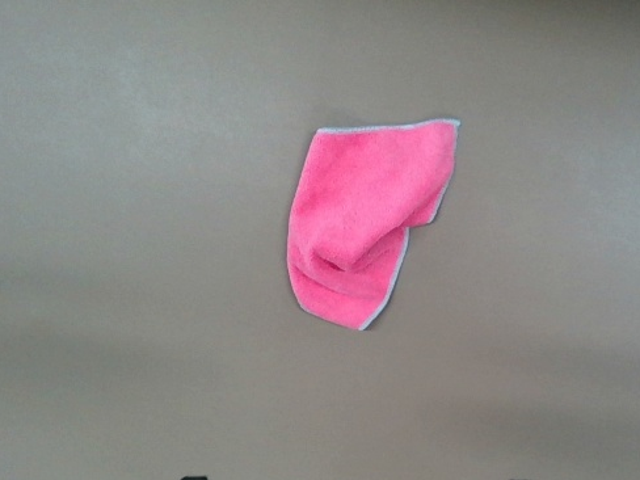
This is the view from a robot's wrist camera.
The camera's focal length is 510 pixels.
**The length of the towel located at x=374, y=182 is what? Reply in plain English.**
I make the towel located at x=374, y=182 about 22.0 cm.

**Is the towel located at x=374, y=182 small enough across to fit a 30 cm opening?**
Yes.

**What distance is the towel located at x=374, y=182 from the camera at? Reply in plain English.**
53.8 cm, roughly.

